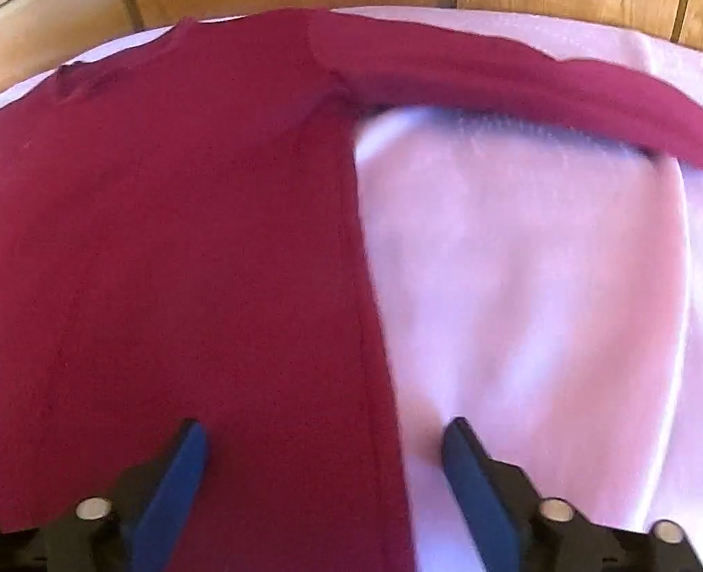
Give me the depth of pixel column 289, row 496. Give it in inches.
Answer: 4.4 in
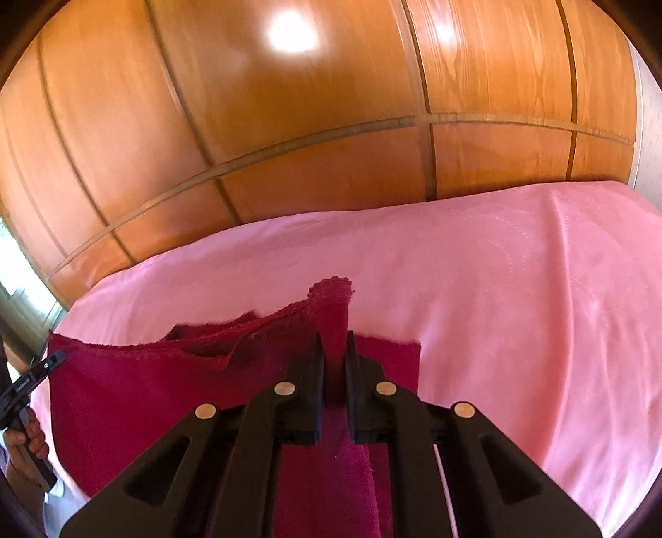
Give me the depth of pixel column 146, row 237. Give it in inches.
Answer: 20.6 in
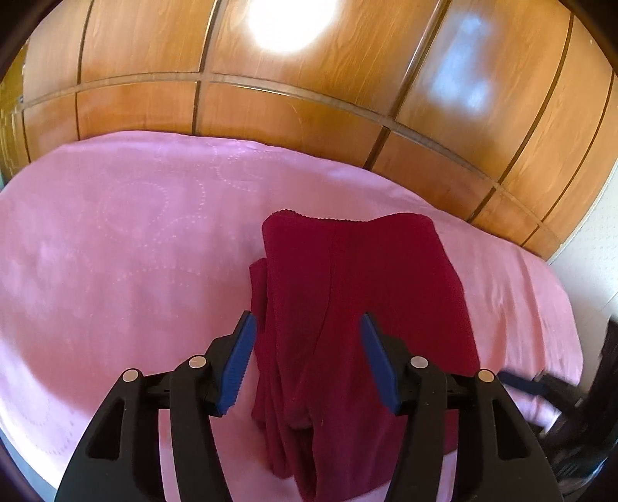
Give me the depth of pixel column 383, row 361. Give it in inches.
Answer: 3.2 in
